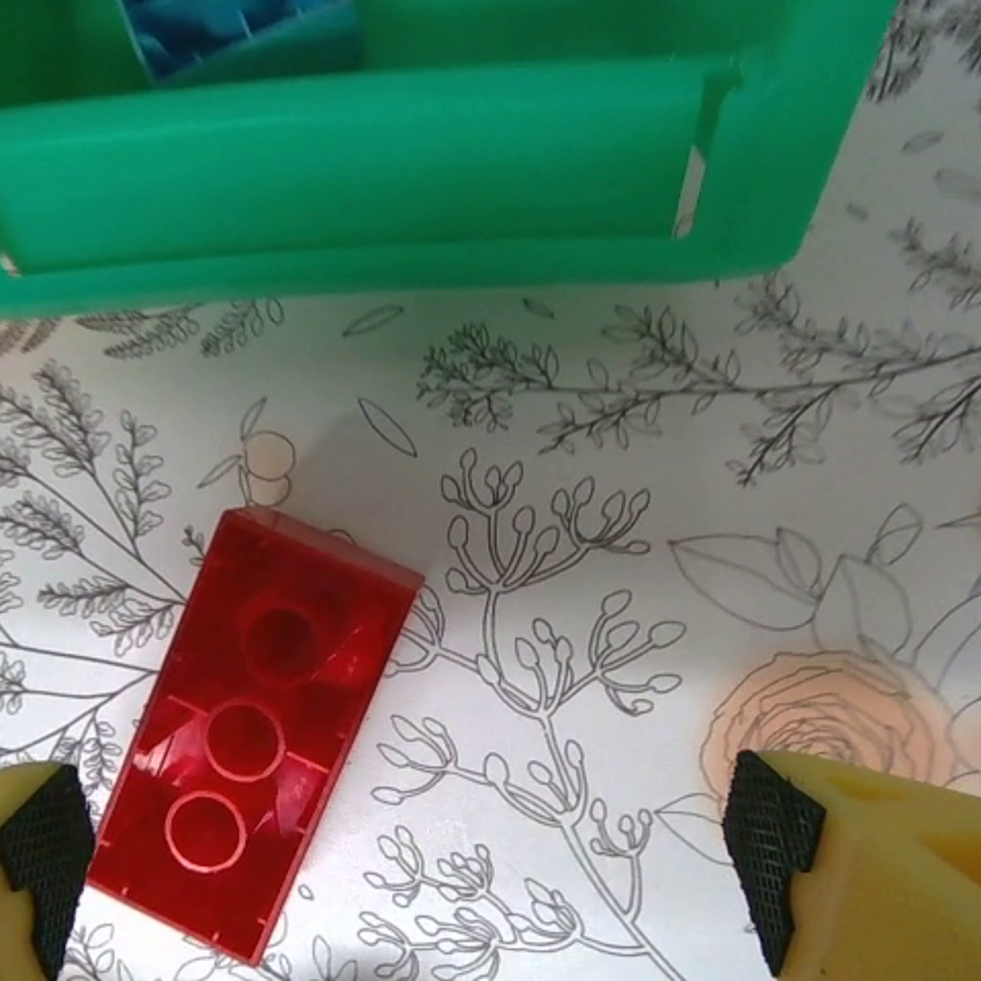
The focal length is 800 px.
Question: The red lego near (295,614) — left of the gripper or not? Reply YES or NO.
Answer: YES.

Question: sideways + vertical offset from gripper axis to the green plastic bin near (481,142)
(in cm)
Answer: Right: 0.9 centimeters and up: 6.9 centimeters.

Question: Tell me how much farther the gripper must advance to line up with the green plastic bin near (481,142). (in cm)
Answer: 3.4 centimeters.

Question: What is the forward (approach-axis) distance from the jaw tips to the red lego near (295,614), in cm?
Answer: 3.4 centimeters.

